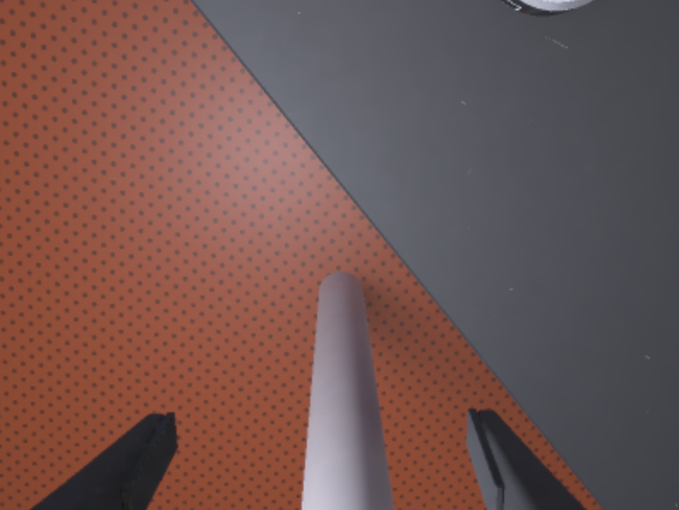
which one closer to camera, the point at (215,485) or the point at (0,2)? Tell me briefly. That's the point at (0,2).
which one closer to camera, the point at (314,59) or the point at (55,452)? Tell me briefly. That's the point at (314,59).
which one closer to camera, the point at (110,200) or the point at (621,36)? Tell me briefly. That's the point at (621,36).
i need the depth for the point at (402,455)
Give it in m. Roughly is fine. Tell me briefly. Roughly 1.4 m.
How far apart, point to point, are the point at (402,455) and the point at (621,36) in m? Roughly is fine. Tell me briefly. Around 1.1 m, point to point.
Judging from the image, how far is the point at (0,2) from the point at (110,200) in m? Roughly is fine. Tell me briefly. Approximately 0.4 m.
dist the point at (215,485) to the point at (55,452) in m? Roughly is fine. Tell me briefly. 0.3 m or so.
